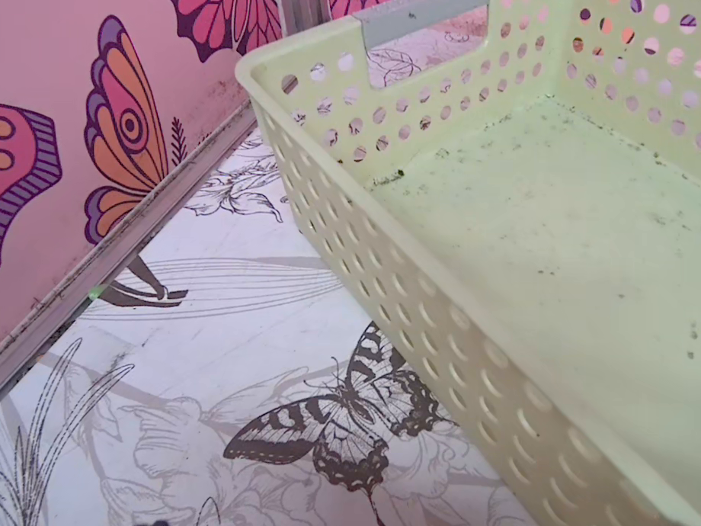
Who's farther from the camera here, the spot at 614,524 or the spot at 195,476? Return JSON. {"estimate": "spot at 195,476"}
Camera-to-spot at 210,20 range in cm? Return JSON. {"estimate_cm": 40.2}
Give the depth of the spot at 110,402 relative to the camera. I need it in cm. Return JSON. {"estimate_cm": 22.0}
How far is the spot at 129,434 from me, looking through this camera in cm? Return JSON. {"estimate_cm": 21.0}
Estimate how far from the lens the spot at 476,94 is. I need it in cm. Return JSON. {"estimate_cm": 30.0}
